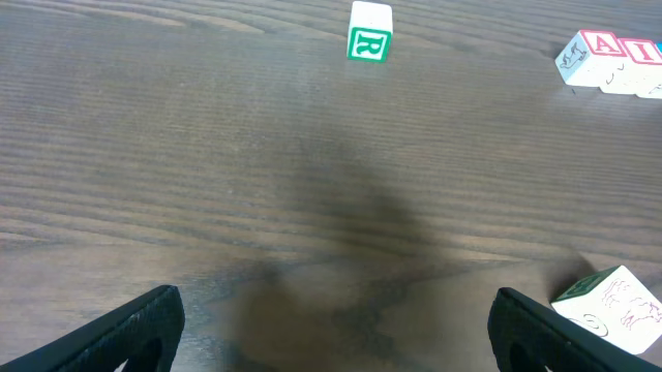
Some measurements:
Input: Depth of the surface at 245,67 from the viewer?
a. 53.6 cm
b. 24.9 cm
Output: b
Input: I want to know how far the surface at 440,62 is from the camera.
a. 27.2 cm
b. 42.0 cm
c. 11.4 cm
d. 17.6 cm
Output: a
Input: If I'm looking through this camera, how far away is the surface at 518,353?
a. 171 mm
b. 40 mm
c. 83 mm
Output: c
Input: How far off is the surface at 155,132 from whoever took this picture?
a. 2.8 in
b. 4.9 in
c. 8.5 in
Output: c
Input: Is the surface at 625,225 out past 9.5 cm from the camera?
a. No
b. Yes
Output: b
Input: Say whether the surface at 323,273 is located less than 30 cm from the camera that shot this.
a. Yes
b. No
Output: a
